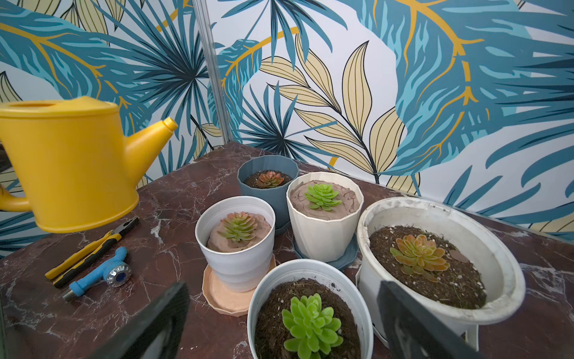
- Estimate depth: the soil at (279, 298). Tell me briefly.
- Roughly 26.0 centimetres.
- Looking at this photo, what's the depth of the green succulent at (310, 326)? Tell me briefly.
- Depth: 20.6 centimetres.
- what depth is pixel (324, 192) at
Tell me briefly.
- 36.3 centimetres, roughly.
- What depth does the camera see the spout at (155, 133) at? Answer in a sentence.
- Its depth is about 25.3 centimetres.
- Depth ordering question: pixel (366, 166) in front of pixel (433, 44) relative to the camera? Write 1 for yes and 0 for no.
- 0
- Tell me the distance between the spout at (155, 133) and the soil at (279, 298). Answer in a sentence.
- It's about 25.1 centimetres.
